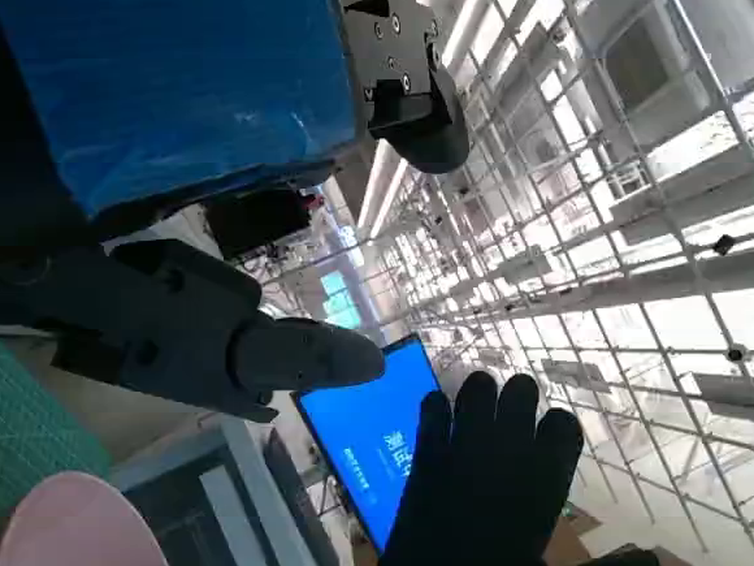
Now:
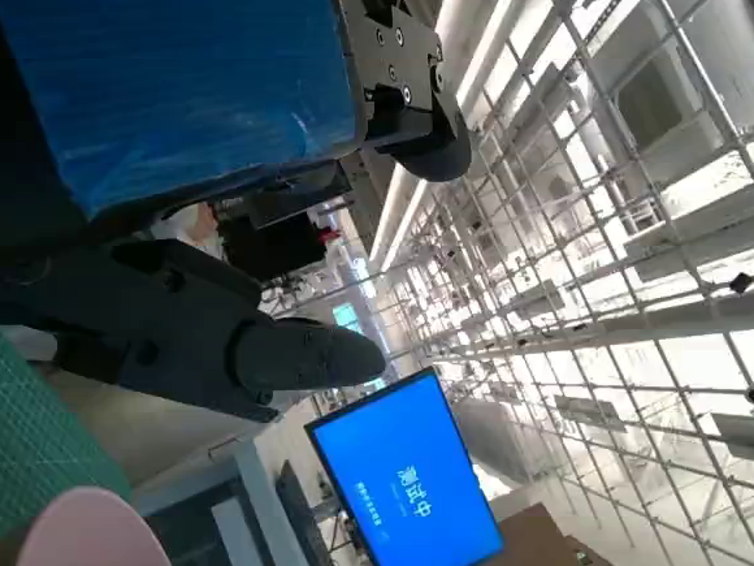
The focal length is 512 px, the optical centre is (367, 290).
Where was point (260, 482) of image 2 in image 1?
[248, 449]
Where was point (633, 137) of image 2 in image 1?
[621, 98]
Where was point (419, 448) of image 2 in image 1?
[405, 413]
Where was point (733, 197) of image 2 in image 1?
[719, 158]
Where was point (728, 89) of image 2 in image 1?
[716, 47]
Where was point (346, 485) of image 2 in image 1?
[334, 453]
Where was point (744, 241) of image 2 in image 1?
[728, 203]
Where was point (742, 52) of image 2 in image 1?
[732, 8]
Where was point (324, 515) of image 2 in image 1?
[313, 480]
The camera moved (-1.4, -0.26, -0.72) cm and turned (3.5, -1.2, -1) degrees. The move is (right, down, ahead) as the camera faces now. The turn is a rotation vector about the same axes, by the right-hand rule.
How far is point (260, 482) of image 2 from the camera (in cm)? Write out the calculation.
Match in image 1: (248, 449)
Lens distortion: small
Without the rotation = (248, 449) rotated by (-3.5, 1.2, 1) degrees = (254, 481)
Parallax in x = 254 - 260 = -6 px, too small to triangulate
Depth: about 106.8 cm
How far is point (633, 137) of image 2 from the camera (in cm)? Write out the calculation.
Match in image 1: (621, 98)
Lens distortion: small
Without the rotation = (621, 98) rotated by (-3.5, 1.2, 1) degrees = (632, 136)
Parallax in x = 632 - 633 = -1 px, too small to triangulate
Depth: about 297.4 cm
